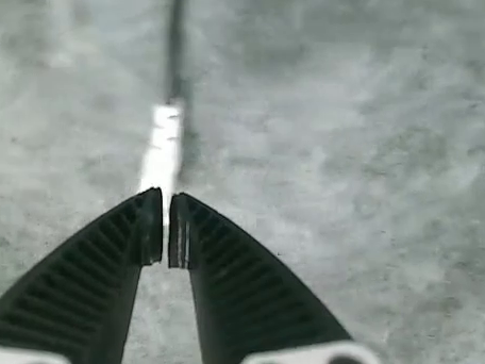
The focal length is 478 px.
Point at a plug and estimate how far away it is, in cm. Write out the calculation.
Location: (163, 144)
Edge pixels: (143, 158), (179, 166)
Apparent size = sqrt((179 - 143)^2 + (166 - 158)^2) = 37 px
Physical size: about 1.3 cm
Distance from the camera = focal length * physical size / apparent size = 478 * 1.3 / 37 = 16.8 cm
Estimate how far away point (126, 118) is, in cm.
15.5
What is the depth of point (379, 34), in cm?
13.9
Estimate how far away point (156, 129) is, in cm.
15.8
